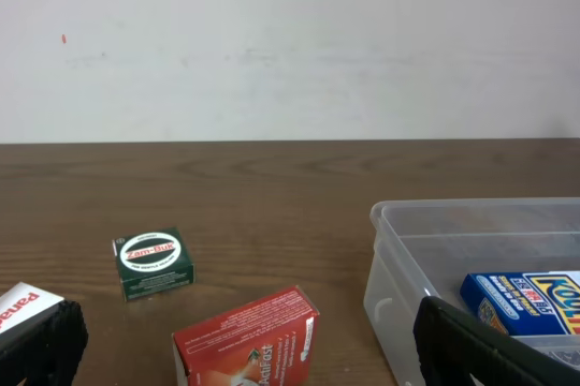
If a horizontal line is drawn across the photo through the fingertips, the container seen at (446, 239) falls above it.
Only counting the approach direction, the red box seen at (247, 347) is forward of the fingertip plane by 0.066 m.
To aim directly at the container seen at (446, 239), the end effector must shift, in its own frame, down.
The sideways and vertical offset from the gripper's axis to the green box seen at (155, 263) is 0.078 m left and 0.122 m down.
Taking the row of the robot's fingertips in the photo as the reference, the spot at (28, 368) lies below it.
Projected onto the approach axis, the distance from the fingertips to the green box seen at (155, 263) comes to 0.183 m.
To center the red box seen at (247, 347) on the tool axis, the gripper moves 0.003 m right and 0.092 m down.
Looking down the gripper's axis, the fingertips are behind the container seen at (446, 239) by 0.171 m.
